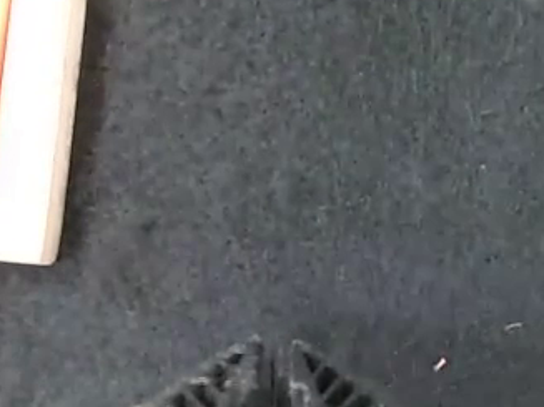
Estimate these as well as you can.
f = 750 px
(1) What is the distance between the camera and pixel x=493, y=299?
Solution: 5.2 inches
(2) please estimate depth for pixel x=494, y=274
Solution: 5.2 inches
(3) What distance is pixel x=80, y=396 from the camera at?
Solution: 5.2 inches
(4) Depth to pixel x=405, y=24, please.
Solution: 5.5 inches
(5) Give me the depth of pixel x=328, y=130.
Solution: 5.4 inches
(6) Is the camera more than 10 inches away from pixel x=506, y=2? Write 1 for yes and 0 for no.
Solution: 0
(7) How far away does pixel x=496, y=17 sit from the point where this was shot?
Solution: 5.5 inches
